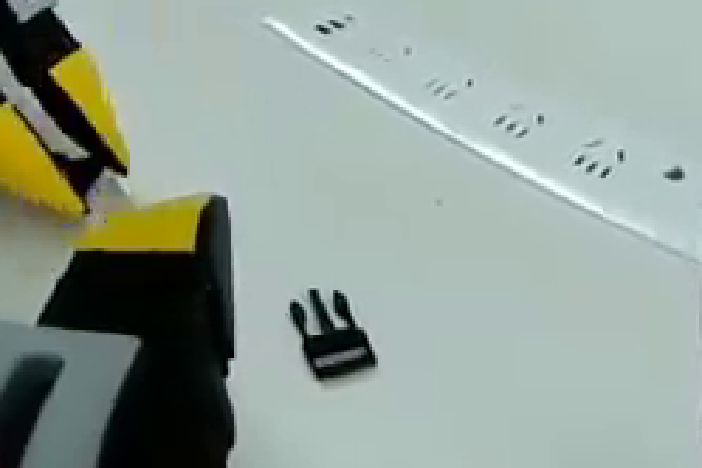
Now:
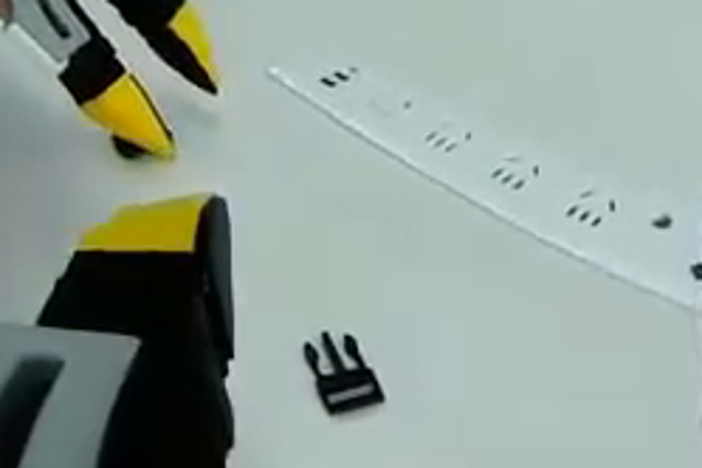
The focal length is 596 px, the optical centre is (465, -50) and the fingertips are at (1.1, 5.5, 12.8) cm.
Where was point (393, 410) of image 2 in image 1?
[385, 373]
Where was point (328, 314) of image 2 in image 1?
[316, 271]
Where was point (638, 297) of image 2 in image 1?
[645, 250]
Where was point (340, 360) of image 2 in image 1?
[329, 319]
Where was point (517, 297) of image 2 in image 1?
[519, 251]
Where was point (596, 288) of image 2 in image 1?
[601, 241]
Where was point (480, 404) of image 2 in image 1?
[479, 367]
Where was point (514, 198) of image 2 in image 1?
[518, 147]
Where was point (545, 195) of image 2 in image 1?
[551, 144]
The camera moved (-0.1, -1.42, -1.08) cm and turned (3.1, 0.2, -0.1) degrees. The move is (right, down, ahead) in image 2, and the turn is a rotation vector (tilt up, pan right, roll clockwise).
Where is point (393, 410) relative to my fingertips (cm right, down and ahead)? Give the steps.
Match in image 1: (385, 373)
Lens distortion: too large to triangulate
Depth by eye ~ 15.7 cm
Right of the camera ~ -2.5 cm
Down from the camera ~ 15.6 cm
Offset = (right, down, depth) - fingertips = (-2.5, 15.6, 15.7) - (1.1, 5.5, 12.8) = (-3.6, 10.1, 2.9) cm
Between the fingers? no
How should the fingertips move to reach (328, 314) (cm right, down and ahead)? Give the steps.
Match in image 1: (316, 271)
Lens distortion: too large to triangulate
Depth by eye ~ 19.4 cm
Right of the camera ~ -5.3 cm
Down from the camera ~ 14.0 cm
Offset = (right, down, depth) - fingertips = (-5.3, 14.0, 19.4) - (1.1, 5.5, 12.8) = (-6.4, 8.5, 6.6) cm
Between the fingers? no
